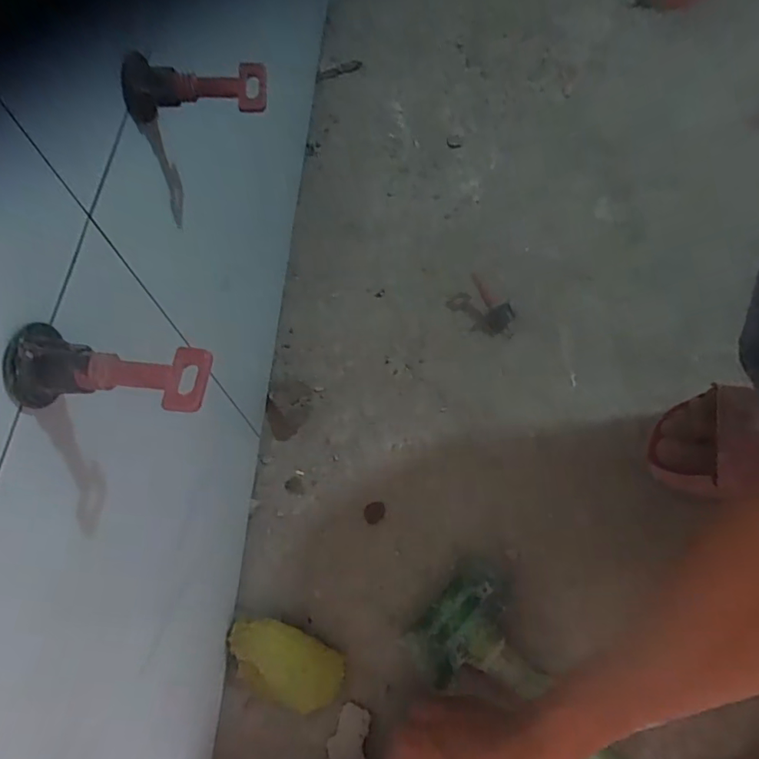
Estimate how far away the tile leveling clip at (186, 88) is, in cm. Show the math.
Opposite edges: (121, 87), (266, 87)
Physical size: about 7.7 cm
Size in pixels = 266 - 121 = 145 px
Focal length: about 550 px
Distance = focal length * physical size / size in pixels = 550 * 7.7 / 145 = 29.2 cm
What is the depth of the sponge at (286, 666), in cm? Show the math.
Opposite edges: (228, 635), (340, 691)
Physical size: about 9.8 cm
Size in pixels = sqrt((340 - 228)^2 + (691 - 635)^2) = 125 px
Distance = focal length * physical size / size in pixels = 550 * 9.8 / 125 = 43.1 cm
